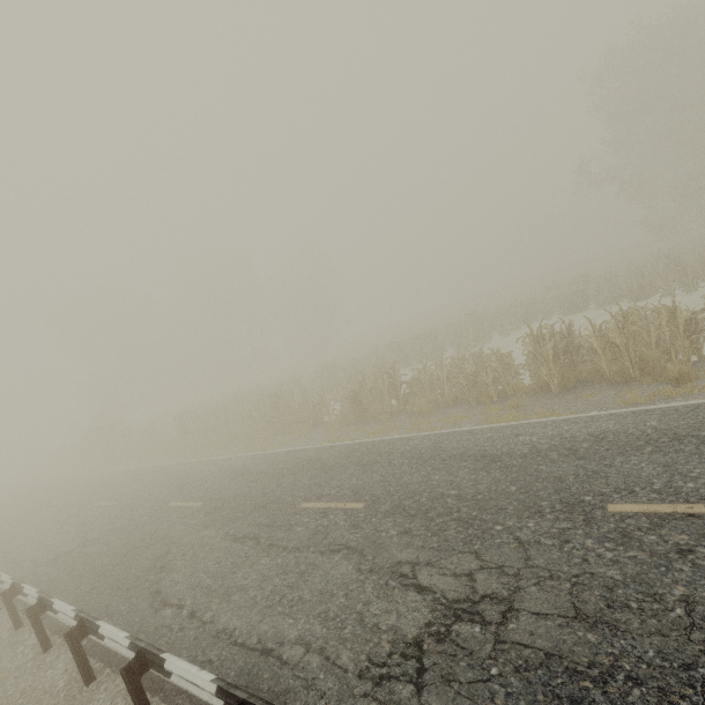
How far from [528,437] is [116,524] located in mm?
12358

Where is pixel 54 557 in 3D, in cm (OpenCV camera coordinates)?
(-871, 600, 1079)

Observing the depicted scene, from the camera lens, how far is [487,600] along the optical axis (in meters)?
4.36

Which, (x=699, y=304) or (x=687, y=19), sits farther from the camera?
(x=687, y=19)

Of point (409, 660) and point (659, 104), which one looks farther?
point (659, 104)

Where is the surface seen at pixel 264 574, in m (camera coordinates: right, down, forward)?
(-1.52, 3.80, 6.36)

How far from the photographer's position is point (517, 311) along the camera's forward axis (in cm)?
2288

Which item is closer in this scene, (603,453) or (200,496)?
(603,453)

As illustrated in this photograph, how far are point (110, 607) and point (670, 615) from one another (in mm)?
8830

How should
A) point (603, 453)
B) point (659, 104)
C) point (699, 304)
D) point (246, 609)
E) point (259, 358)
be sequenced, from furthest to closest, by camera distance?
1. point (259, 358)
2. point (659, 104)
3. point (699, 304)
4. point (603, 453)
5. point (246, 609)

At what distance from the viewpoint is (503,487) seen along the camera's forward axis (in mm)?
6401

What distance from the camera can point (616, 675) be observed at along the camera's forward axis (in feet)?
10.6

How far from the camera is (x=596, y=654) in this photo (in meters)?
3.43

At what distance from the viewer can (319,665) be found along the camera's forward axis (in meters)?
4.35

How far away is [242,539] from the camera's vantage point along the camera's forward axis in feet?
25.7

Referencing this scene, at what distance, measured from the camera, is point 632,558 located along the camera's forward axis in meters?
4.21

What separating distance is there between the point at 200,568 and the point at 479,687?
18.9 ft

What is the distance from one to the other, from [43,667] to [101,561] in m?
3.19

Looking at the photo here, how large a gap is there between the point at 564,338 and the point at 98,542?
586 inches

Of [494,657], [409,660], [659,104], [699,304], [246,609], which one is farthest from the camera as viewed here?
[659,104]

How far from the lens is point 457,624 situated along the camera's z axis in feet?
13.8
